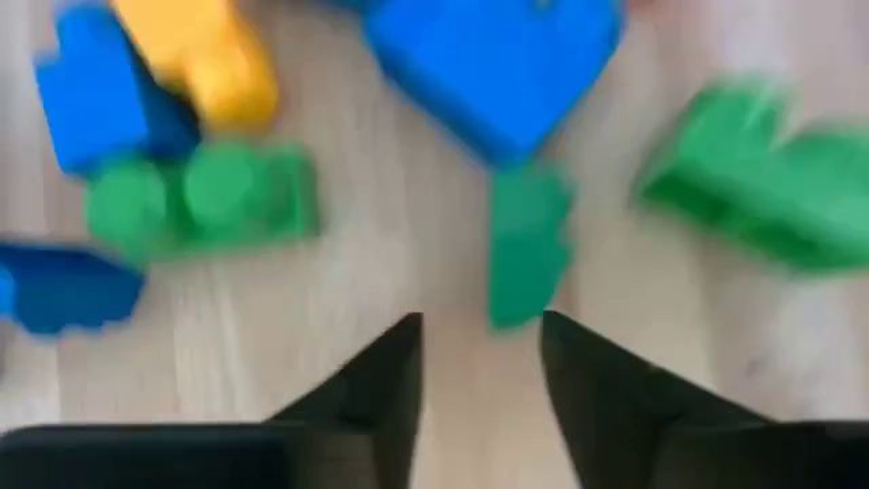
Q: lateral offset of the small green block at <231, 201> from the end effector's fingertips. 2.9 in left or so.
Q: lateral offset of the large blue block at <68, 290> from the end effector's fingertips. 5.1 in left or so.
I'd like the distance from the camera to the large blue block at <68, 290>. Maybe 5.5 in.
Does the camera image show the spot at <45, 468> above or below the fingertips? The spot at <45, 468> appears below the fingertips in the camera image.
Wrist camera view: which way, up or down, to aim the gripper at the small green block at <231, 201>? Camera frame says up.
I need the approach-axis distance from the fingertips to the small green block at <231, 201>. 1.3 in from the fingertips.
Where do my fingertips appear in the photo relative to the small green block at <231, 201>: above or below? The fingertips appear below the small green block at <231, 201> in the photo.
